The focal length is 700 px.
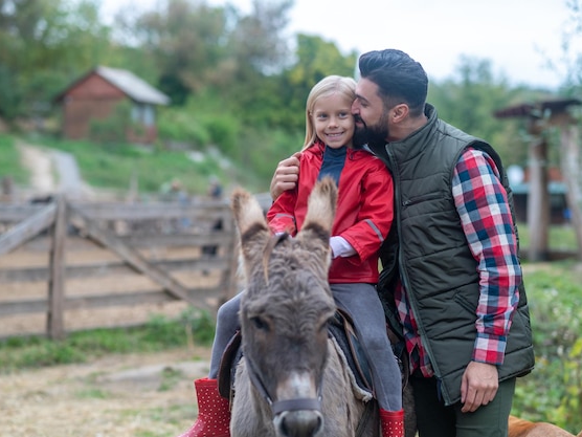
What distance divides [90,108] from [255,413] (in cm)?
5187

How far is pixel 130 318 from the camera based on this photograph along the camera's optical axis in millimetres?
11305

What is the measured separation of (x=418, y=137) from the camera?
349 cm

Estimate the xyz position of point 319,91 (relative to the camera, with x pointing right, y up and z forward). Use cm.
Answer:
(15, 67, 374)

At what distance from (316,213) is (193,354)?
6.82 metres

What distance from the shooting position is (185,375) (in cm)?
839

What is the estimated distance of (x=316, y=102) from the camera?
373cm

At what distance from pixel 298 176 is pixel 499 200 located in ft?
3.36

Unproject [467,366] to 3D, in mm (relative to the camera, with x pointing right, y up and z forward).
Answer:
(842, -705, 3351)

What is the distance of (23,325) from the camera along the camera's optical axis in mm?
10528

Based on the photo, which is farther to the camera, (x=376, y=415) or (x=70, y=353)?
(x=70, y=353)

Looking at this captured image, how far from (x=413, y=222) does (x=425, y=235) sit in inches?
3.3

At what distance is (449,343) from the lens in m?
3.40

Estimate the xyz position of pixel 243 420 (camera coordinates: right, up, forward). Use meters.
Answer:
(-0.21, -0.91, 3.17)

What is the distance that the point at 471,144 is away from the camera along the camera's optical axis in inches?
136

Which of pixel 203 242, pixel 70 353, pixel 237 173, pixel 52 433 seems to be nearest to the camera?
pixel 52 433

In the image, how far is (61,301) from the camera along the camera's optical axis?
31.0ft

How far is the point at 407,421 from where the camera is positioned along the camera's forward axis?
380cm

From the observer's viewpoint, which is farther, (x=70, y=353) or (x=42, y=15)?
(x=42, y=15)

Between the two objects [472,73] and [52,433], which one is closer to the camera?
[52,433]

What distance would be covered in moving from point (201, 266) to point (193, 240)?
43 centimetres

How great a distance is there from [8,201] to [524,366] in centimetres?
2036

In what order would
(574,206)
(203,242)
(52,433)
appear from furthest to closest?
(574,206)
(203,242)
(52,433)
